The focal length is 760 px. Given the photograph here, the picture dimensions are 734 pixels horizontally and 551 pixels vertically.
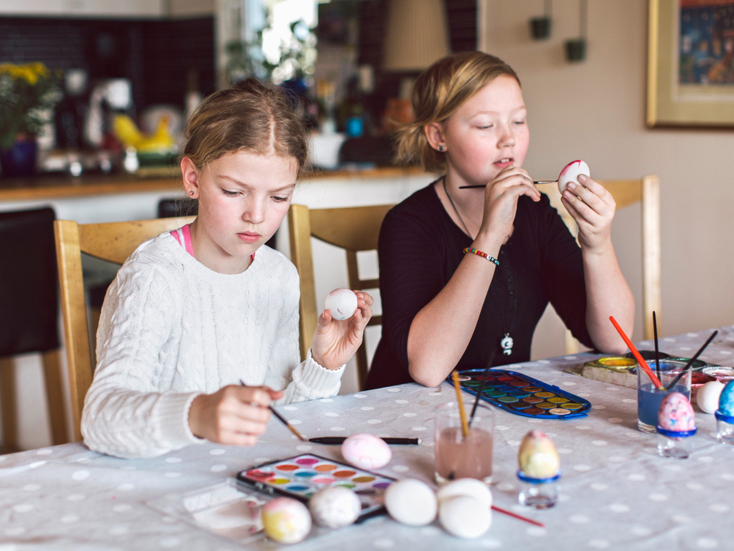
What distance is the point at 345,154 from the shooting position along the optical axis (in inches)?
115

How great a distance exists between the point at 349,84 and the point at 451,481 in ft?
11.3

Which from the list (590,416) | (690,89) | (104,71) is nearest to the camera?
(590,416)

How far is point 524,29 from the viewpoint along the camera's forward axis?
10.2 ft

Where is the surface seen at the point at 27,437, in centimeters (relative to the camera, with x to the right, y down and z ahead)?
(-111, 53, 250)

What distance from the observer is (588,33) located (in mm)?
2841

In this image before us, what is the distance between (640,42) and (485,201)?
170 centimetres

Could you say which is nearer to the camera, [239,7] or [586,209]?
[586,209]

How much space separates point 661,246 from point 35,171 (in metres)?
2.28

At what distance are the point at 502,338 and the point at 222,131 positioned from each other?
677mm

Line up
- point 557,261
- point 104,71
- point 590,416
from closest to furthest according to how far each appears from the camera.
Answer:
point 590,416
point 557,261
point 104,71

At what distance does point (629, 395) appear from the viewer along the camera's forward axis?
112 centimetres

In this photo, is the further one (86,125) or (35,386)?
(86,125)

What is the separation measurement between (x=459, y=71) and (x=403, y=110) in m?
1.94

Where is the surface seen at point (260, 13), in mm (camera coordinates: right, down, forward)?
(-680, -1666, 4843)

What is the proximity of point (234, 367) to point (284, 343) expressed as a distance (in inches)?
4.7

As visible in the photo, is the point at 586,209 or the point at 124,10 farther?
the point at 124,10

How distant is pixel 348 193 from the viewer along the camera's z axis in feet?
9.38

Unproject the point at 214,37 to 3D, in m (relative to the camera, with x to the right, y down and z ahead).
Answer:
(-0.98, -1.53, 4.89)

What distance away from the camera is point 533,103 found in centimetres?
309

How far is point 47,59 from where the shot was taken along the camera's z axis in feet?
16.2

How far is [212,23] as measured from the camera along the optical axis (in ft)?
16.1

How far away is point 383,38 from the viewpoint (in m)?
4.01
